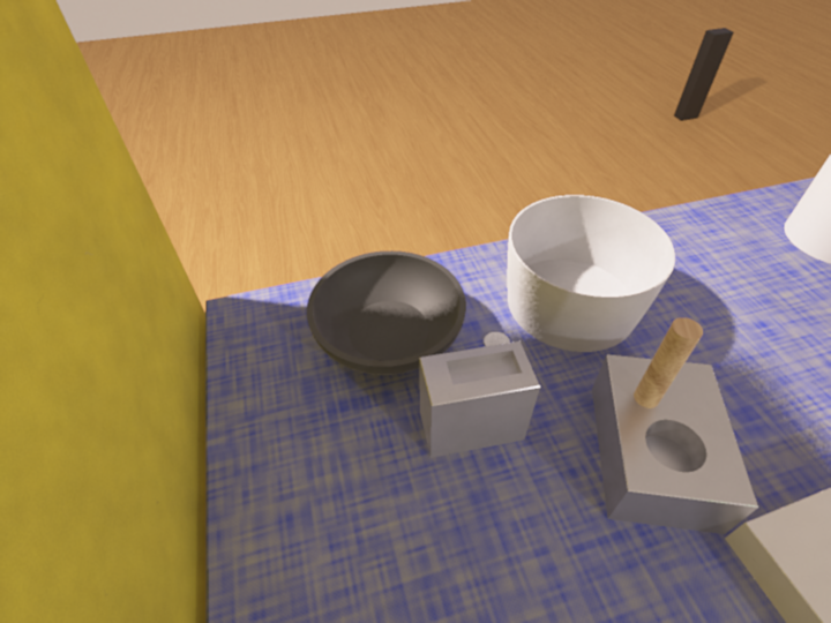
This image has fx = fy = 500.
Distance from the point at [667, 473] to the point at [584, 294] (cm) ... 11.5
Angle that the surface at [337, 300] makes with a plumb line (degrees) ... 43
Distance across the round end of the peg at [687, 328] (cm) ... 1.4
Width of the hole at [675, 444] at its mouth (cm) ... 3.2
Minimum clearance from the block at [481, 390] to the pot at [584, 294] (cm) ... 5.2
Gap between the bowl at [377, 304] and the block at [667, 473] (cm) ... 9.6
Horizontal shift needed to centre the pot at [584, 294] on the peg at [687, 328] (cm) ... 11.7
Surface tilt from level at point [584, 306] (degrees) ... 86
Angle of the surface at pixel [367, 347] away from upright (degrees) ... 90
